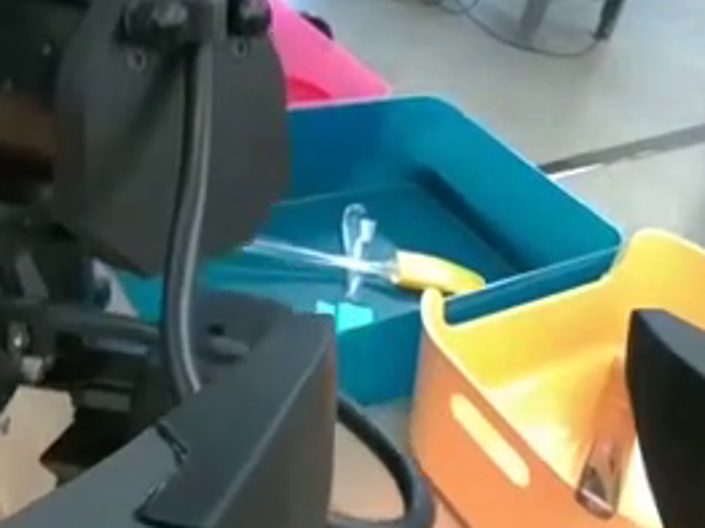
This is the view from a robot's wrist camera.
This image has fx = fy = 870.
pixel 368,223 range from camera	56.1 centimeters
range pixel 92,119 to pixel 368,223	38.5 centimeters
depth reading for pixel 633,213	247.1 centimeters
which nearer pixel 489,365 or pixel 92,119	Pixel 92,119
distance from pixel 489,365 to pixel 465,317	3.6 centimeters
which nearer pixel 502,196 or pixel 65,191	Pixel 65,191
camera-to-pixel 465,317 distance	41.9 centimeters
